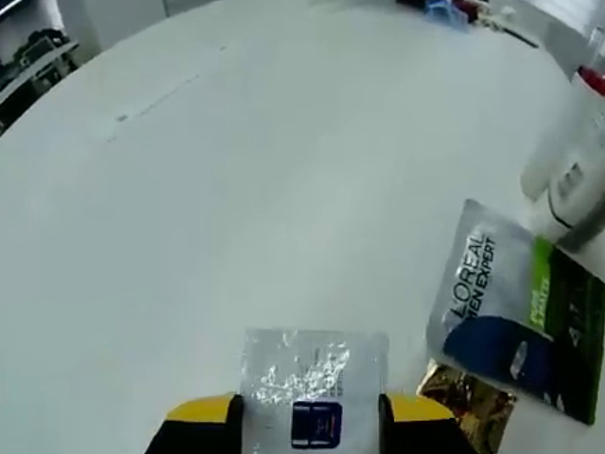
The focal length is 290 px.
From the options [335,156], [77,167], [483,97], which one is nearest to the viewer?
[335,156]

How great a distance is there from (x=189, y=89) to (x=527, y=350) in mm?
407

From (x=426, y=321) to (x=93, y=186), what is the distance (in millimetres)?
292

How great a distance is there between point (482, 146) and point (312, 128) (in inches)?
6.30

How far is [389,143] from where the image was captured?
23.1 centimetres

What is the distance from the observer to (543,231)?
0.540 feet

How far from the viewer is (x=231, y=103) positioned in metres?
0.280

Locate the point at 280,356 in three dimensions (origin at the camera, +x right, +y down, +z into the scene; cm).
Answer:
(-1.0, 6.0, 12.7)

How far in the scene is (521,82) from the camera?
363mm

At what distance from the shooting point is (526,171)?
0.661 ft

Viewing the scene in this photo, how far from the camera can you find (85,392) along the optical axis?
12.3 cm

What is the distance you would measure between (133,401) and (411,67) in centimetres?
44.7

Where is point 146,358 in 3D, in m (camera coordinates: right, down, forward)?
(-0.090, 0.072, 0.138)

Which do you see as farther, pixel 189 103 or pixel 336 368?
pixel 189 103

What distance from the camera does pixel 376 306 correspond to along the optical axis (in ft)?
0.501

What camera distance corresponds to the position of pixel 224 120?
261 mm

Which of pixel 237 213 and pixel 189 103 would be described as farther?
pixel 189 103

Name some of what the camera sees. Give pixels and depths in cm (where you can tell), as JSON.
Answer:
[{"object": "white desk", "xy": [176, 179], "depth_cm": 21.7}, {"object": "small gold foil sachet", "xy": [466, 407], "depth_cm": 11.5}, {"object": "clear sample sachet", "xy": [307, 394]}]
